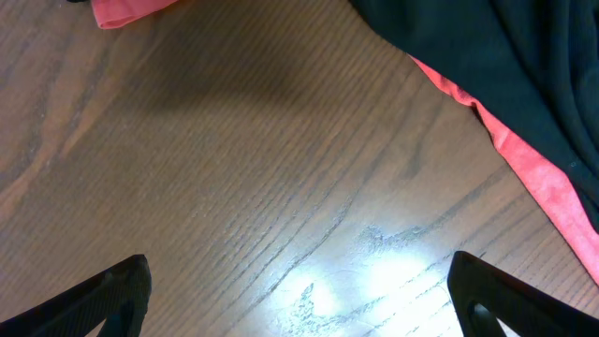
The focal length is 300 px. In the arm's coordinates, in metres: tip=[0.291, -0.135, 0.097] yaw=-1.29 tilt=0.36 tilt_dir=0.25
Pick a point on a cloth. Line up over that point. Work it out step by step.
Cloth: at (512, 48)
Where the gripper would land: (295, 208)
Error right in the picture ≈ 0.128 m
Error up in the picture ≈ 0.101 m
Picture right, in the arm's axes = (cos(yaw), sin(yaw)) = (cos(-1.29), sin(-1.29)) = (0.277, -0.961)
Picture up, in the arm's axes = (-sin(yaw), cos(yaw)) = (0.961, 0.277)
Move = error right × picture right + error up × picture up = 0.128 × (0.277, -0.961) + 0.101 × (0.961, 0.277) = (0.133, -0.095) m
New position = tip + move = (0.291, -0.135) + (0.133, -0.095) = (0.424, -0.230) m
Distance to move = √(0.133² + (-0.095)²) = 0.163 m
Lined up already (within 0.02 m)? 0.163 ≥ 0.02, so no
